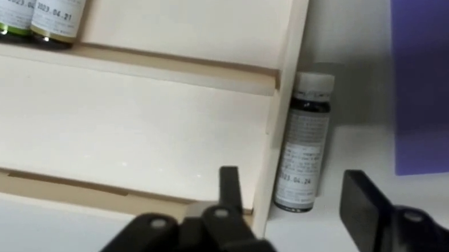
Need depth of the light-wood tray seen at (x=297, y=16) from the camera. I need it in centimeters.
Roughly 20.9 cm.
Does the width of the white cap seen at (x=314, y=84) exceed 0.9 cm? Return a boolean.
True
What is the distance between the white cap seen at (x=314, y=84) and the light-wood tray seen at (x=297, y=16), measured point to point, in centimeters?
Roughly 3.6 cm.
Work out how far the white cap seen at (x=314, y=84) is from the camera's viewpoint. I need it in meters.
Roughly 0.220 m.
